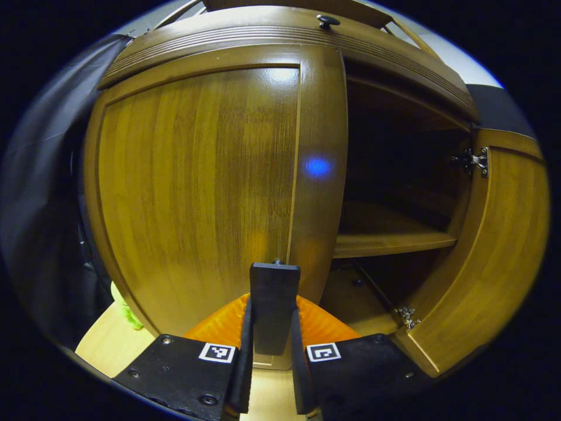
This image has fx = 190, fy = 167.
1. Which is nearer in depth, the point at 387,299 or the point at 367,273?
The point at 387,299.
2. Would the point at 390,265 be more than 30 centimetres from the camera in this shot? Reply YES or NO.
YES.
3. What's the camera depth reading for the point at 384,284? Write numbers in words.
Thirty-eight centimetres.
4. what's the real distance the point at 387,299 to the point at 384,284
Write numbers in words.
Five centimetres.
